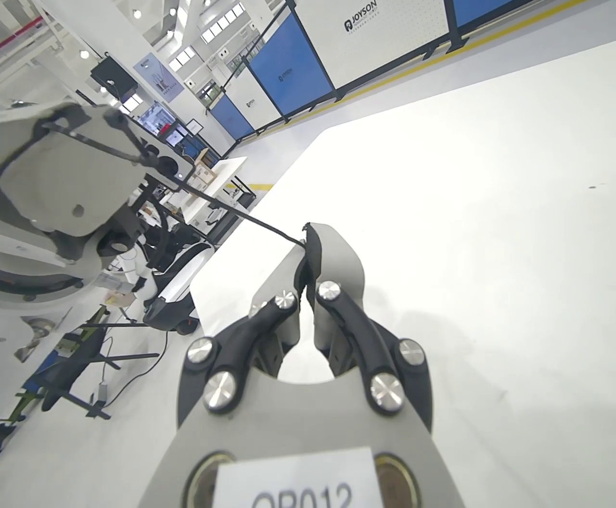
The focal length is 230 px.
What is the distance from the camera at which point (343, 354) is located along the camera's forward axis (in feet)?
0.25

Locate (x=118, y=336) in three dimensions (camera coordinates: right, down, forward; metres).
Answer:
(-2.376, 1.170, 2.616)

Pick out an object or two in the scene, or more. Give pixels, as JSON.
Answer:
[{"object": "thin black zip tie", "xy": [226, 208]}]

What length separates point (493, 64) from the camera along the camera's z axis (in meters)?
1.35

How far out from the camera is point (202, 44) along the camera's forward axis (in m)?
4.45

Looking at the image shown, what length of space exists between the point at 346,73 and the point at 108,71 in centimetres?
375.5

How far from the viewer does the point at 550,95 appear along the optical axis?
0.25 meters

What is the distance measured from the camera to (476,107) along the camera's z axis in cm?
31.5

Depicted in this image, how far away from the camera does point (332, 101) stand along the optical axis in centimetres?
283.2

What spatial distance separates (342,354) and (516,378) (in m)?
0.14

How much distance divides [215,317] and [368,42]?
276.3 cm

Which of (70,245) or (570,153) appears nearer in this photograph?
(70,245)

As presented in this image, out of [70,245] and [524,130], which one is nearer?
[70,245]

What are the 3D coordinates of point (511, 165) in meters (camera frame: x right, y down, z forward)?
(0.211, -0.081, 0.230)

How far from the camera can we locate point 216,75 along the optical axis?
4.67 metres

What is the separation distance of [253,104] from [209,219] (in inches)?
87.94

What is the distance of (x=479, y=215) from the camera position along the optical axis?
219mm

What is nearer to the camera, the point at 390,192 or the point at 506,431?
the point at 506,431
